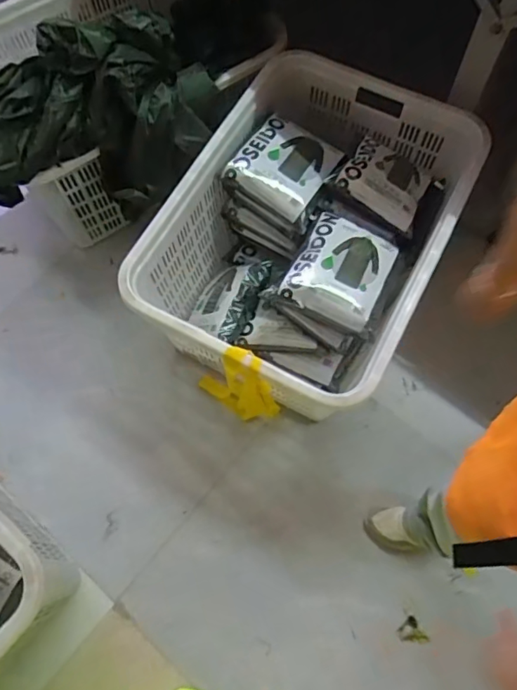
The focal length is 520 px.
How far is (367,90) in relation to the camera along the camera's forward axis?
131.3cm

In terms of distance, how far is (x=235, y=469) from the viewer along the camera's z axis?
4.321 feet

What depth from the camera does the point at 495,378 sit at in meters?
1.387

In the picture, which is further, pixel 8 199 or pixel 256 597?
pixel 8 199

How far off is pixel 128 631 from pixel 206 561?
23.0 cm

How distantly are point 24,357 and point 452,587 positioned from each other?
48.57 inches

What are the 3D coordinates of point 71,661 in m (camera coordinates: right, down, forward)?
(-0.420, 0.709, 1.163)

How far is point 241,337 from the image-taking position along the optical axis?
129.7 cm

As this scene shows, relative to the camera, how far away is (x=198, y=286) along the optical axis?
55.29 inches

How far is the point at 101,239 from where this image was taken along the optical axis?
1526 mm

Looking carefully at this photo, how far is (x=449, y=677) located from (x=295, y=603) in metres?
0.362

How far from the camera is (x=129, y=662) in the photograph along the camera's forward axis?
117.5cm

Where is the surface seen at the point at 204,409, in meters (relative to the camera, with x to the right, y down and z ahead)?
(-0.146, 0.172, 1.388)

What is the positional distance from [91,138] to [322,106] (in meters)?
0.601

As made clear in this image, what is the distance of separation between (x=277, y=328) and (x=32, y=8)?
106.7 cm

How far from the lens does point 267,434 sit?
53.19 inches

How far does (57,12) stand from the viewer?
143.1 centimetres

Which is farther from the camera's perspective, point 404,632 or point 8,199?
point 8,199

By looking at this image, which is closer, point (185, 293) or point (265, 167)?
point (265, 167)

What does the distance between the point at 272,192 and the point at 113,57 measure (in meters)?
0.439

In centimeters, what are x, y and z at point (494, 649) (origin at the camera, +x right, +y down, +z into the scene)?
(51.8, 66.9, 113.9)
